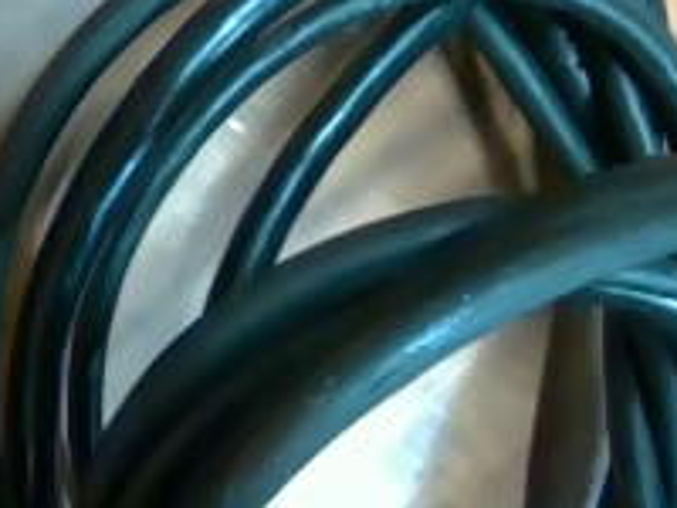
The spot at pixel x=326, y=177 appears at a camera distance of 12.0 cm.
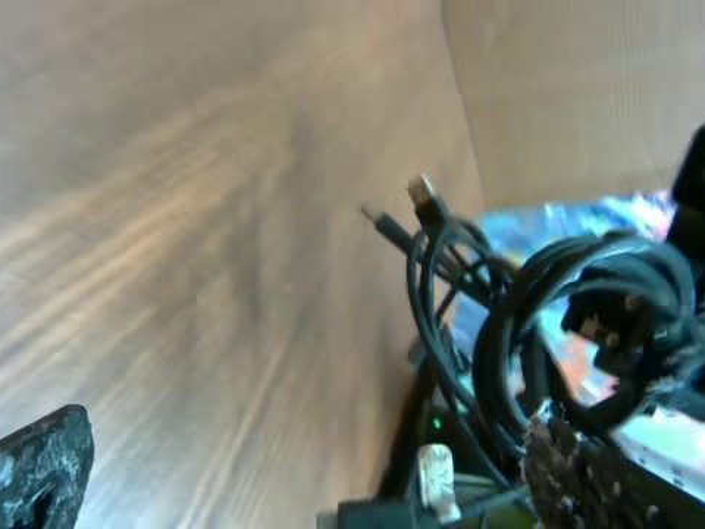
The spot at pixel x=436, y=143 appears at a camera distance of 69.5 cm.
